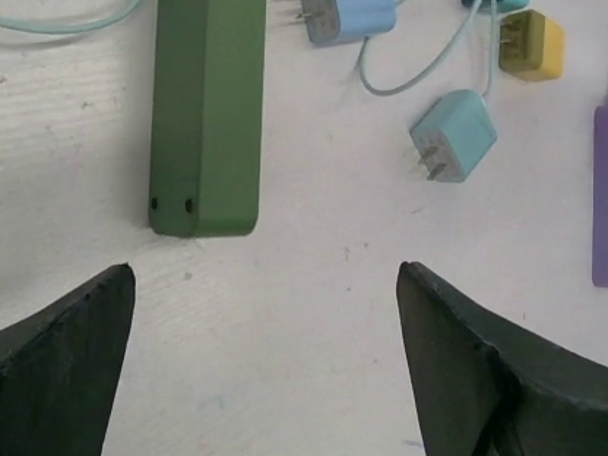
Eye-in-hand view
Operator: Is it false that the light blue plug at (453, 138) sits left of the photo's centre?
Robot: yes
Operator: If the camera pans left, will the light blue plug at (453, 138) drift toward the middle of the frame?
Robot: no
Operator: In standard image coordinates, is the x value of the yellow plug at (531, 38) less than half the image width?
Robot: no
Operator: With the gripper at the image centre, which of its sides is less likely to bump the yellow plug at (531, 38), right or left?
Robot: left
